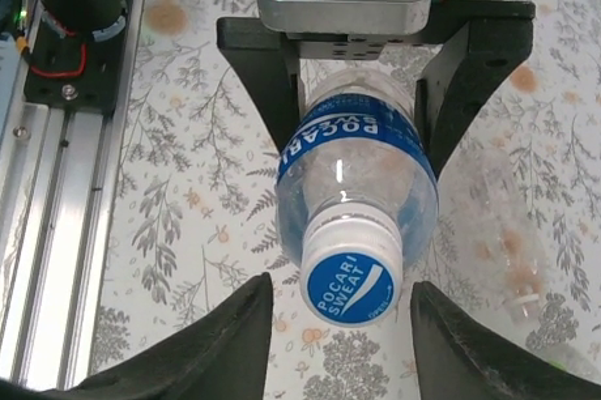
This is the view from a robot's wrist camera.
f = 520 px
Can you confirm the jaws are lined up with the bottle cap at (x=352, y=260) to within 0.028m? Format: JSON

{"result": true}

